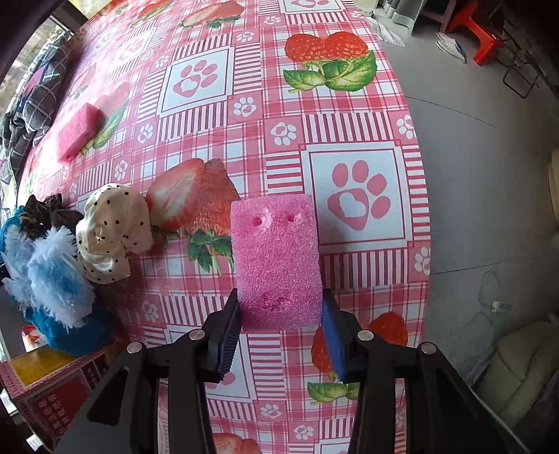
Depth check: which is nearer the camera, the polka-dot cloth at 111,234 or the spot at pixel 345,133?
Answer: The polka-dot cloth at 111,234.
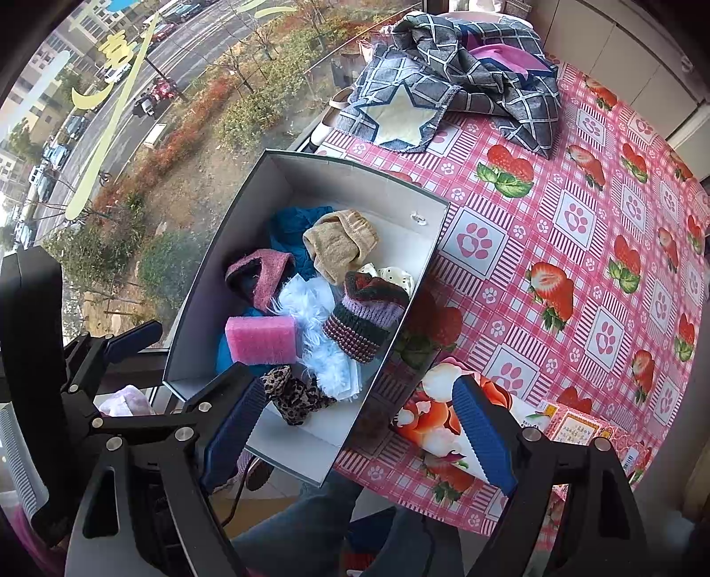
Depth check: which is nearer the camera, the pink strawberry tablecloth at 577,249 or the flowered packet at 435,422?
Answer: The flowered packet.
